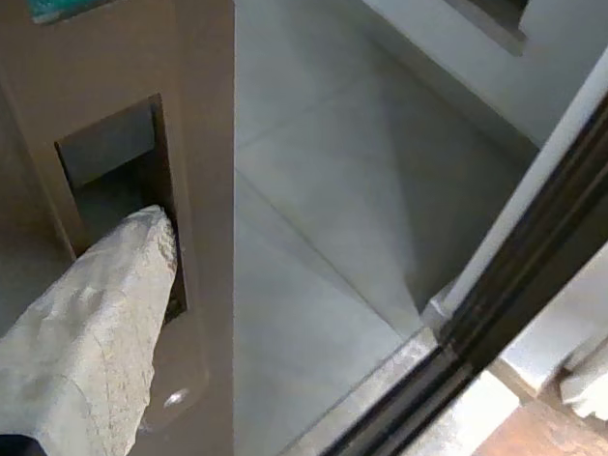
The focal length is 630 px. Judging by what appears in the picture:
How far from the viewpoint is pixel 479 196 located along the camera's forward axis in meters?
1.456

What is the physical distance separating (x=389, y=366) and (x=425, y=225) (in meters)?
0.347

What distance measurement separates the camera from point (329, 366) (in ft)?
3.958

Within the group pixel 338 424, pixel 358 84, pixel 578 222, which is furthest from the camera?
pixel 358 84

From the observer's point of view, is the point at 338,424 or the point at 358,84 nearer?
the point at 338,424

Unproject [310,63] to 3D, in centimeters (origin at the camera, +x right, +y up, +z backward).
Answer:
(1.9, 41.3, -160.1)

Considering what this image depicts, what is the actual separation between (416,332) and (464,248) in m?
0.239

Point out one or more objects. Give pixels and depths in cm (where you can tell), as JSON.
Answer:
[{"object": "dark track", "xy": [518, 289], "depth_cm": 99.4}, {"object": "recessed handle plate", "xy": [117, 183]}]

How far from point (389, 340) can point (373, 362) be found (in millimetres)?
58

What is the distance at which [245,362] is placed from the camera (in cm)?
119.4

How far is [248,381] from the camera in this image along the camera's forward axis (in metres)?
1.174

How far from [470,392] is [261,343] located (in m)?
0.413

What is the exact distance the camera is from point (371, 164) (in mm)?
1466

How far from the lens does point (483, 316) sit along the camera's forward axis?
3.599ft

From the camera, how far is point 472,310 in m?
1.115

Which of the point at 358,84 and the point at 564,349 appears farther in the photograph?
the point at 358,84

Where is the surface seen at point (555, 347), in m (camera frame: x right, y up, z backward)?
(0.441, -0.209, -1.062)

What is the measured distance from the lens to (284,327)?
1.239 m
